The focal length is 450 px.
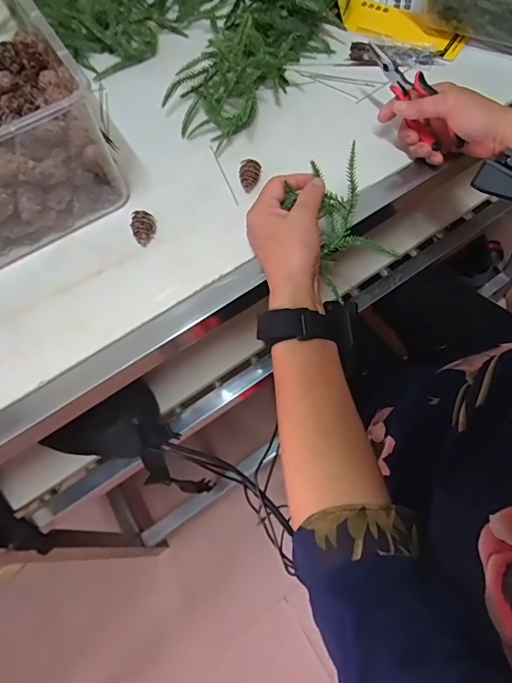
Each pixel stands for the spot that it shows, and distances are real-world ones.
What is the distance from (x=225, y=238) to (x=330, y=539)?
0.993 ft

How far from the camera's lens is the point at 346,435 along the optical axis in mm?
343

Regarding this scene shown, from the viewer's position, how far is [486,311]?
23.13 inches

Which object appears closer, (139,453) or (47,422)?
(47,422)

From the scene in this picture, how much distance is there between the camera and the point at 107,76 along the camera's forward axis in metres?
0.606

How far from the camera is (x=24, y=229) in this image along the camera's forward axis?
18.89 inches

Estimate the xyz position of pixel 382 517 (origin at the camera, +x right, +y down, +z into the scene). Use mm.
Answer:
(92, 119, 320)

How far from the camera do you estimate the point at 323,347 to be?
14.53 inches

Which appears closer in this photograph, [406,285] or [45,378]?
[45,378]

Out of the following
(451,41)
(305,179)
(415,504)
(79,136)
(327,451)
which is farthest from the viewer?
(451,41)

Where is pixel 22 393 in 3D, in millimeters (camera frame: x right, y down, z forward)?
(-198, 40, 450)

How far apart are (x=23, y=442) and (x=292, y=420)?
25.2 cm

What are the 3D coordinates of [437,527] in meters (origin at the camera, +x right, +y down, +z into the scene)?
(0.115, 0.113, 0.280)

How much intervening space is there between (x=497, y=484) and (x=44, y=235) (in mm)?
472

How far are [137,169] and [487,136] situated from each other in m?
0.391

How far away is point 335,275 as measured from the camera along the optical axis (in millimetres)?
654

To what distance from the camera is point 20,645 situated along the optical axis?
1135 millimetres

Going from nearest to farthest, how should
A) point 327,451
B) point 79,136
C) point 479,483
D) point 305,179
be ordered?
point 479,483 < point 327,451 < point 305,179 < point 79,136

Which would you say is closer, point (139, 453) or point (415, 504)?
point (415, 504)

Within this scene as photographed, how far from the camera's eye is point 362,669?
24.6 centimetres

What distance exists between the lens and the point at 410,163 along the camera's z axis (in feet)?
1.536

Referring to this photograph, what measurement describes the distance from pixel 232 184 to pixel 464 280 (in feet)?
2.267

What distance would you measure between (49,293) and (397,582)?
40.5 cm
